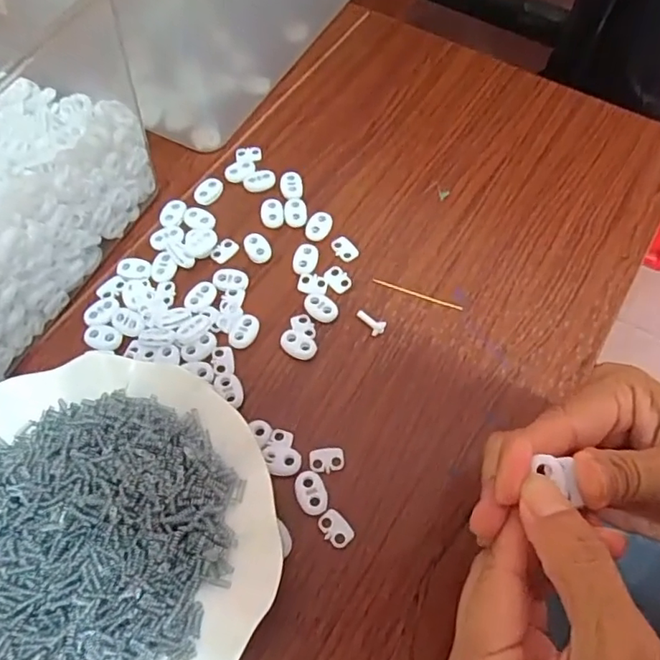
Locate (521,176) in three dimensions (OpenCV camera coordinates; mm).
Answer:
(137, -110, 394)

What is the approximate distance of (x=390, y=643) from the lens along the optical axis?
0.262 meters

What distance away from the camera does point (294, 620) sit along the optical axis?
0.871 ft

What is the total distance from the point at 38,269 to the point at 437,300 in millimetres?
237

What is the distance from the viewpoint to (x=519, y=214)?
38.0 cm

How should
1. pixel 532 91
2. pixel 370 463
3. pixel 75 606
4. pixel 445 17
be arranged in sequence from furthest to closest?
pixel 445 17 → pixel 532 91 → pixel 370 463 → pixel 75 606

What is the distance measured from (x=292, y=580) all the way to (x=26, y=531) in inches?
5.08

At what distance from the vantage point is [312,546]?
0.280m

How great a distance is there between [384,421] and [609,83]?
0.578 meters

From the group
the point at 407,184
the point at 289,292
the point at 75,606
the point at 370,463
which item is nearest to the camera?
the point at 75,606

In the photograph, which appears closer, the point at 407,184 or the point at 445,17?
the point at 407,184

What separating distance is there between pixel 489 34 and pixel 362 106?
0.234m

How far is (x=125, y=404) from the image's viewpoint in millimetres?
296

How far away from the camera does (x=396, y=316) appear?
344 mm

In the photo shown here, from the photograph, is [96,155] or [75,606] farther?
[96,155]

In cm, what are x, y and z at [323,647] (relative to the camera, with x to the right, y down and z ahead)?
(-0.3, 15.1, 26.2)

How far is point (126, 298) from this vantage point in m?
0.345

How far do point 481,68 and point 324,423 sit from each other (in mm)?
322

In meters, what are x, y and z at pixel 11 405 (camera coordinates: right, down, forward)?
(-0.174, 0.041, 0.299)

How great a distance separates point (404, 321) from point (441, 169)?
0.127 meters

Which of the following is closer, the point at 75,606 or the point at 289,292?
the point at 75,606

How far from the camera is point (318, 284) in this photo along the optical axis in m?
0.352

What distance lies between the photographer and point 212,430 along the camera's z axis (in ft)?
0.965
